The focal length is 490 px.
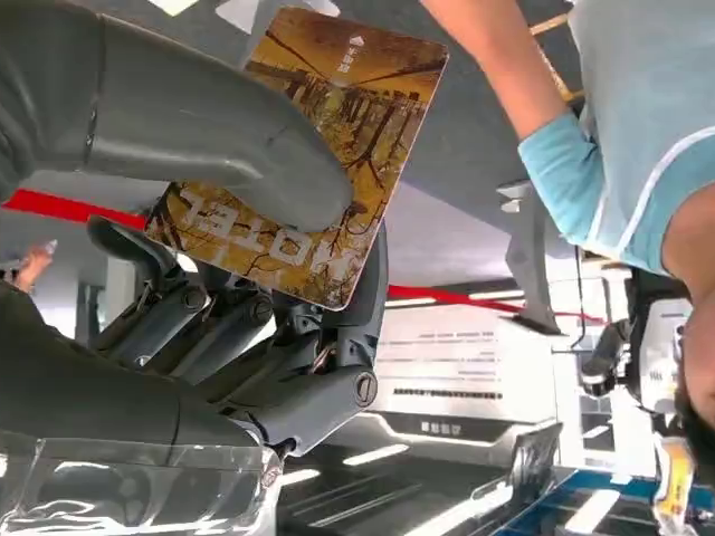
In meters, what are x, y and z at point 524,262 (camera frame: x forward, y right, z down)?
(3.274, 1.105, -0.032)

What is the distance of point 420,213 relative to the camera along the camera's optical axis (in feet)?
12.87

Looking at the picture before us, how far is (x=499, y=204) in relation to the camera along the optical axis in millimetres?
3754

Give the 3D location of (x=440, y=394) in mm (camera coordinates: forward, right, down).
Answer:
(7356, 1245, 1919)

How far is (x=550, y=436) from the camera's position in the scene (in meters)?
5.08

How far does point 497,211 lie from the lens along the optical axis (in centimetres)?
392.1

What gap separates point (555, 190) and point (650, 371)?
52.50 inches

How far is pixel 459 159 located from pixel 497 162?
25.0 cm

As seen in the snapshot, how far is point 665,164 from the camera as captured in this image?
0.54 m

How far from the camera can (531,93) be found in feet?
1.97

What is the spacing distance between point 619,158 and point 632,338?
1.40 meters

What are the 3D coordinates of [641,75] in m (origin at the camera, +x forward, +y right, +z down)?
(0.560, 0.320, -0.218)

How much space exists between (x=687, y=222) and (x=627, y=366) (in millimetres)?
1433

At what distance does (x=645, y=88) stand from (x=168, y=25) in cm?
161.7

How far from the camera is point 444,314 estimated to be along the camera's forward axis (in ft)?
24.71

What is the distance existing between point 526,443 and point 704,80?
4.67 meters

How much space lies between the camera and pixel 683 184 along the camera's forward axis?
53.8cm

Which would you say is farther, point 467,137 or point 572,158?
point 467,137

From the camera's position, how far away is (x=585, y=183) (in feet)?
2.06

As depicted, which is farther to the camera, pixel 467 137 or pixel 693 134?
pixel 467 137
